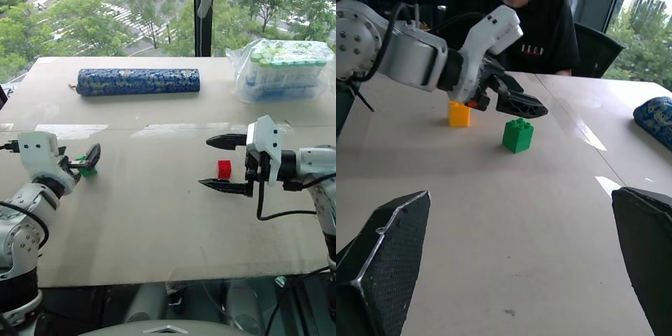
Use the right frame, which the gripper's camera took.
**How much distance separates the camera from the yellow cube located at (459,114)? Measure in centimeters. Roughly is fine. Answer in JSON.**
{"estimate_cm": 44}

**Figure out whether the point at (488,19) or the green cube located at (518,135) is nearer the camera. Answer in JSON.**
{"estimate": "point at (488,19)"}

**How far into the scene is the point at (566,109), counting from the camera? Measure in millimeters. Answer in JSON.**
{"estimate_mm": 563}

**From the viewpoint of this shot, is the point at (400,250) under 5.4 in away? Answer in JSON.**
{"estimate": true}

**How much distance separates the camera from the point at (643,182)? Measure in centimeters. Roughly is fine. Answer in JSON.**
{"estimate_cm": 40}

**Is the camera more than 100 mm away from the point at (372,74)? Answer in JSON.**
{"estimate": true}

